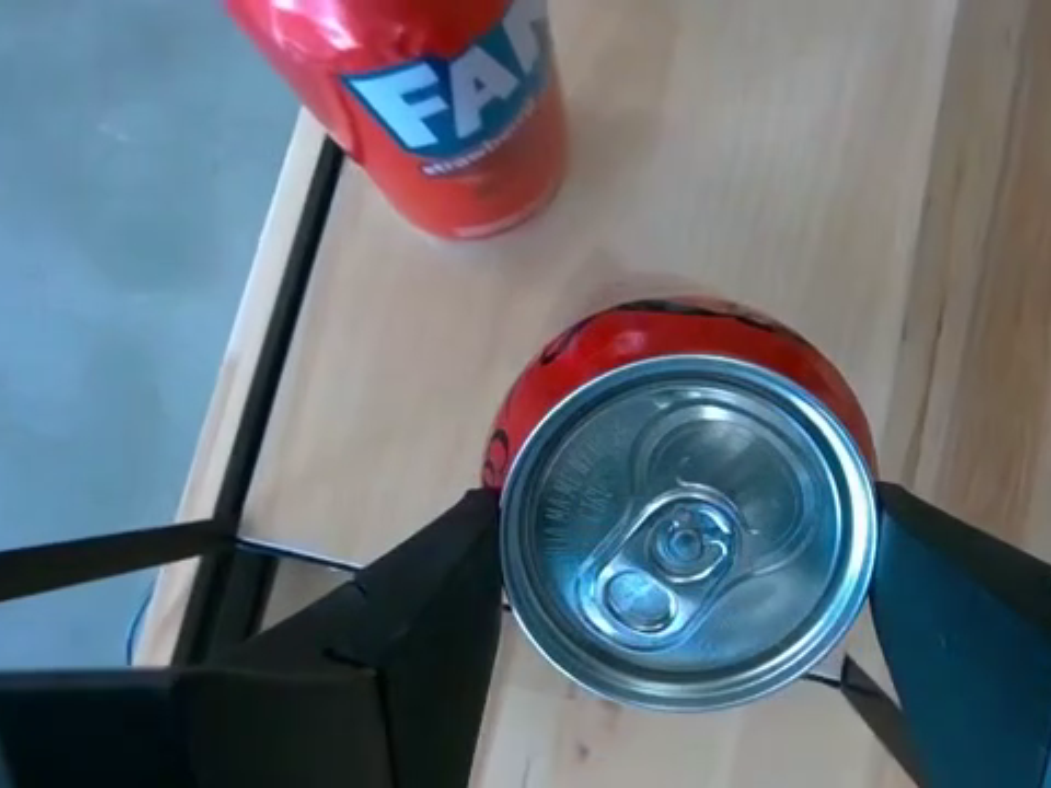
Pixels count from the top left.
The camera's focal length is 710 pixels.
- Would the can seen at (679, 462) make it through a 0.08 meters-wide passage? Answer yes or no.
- yes
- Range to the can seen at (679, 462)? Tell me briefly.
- The distance between the lens and the can seen at (679, 462) is 0.088 meters.
